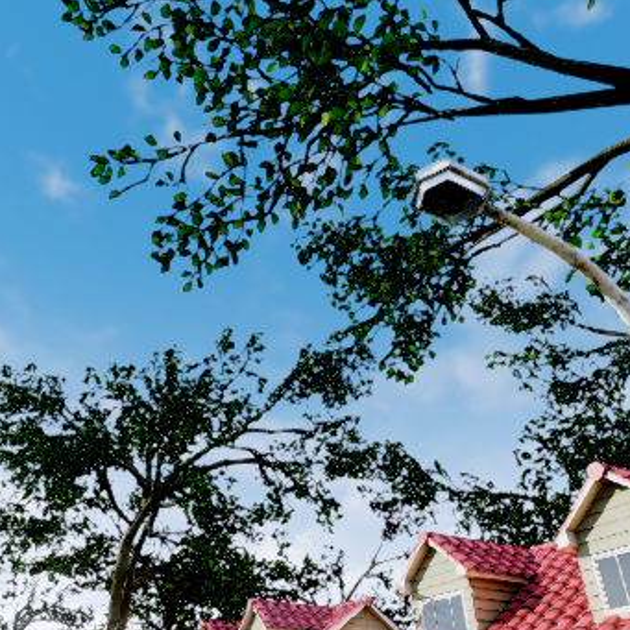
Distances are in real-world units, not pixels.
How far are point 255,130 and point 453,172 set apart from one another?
3.96m

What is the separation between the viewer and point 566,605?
12191 millimetres

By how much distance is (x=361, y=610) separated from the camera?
22.2 metres

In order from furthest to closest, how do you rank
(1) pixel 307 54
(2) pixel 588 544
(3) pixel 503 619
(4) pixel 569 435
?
(4) pixel 569 435 → (3) pixel 503 619 → (2) pixel 588 544 → (1) pixel 307 54

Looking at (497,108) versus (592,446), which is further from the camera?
(592,446)

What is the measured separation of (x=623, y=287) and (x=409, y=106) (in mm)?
5239

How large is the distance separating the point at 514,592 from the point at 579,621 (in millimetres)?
3191

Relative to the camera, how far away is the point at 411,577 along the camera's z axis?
49.5 feet

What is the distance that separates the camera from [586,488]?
1171cm

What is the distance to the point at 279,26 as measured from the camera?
5285 mm

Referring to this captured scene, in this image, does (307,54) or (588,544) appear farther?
(588,544)

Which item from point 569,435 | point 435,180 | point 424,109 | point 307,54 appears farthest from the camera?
point 569,435

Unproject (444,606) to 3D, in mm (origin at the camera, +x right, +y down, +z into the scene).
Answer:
(3176, 7286, 13981)

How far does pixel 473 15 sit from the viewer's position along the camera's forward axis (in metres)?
5.91

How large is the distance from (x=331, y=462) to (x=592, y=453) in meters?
23.4

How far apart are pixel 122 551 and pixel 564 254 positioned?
35.0 m

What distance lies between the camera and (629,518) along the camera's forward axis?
11100mm

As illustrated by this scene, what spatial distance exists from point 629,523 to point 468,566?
3879mm

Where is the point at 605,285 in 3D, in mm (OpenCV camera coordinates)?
(2321, -174, 5154)

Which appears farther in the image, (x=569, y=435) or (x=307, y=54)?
(x=569, y=435)

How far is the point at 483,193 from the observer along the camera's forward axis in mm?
4555

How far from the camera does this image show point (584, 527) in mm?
11718

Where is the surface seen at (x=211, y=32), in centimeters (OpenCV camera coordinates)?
(-124, -313, 732)
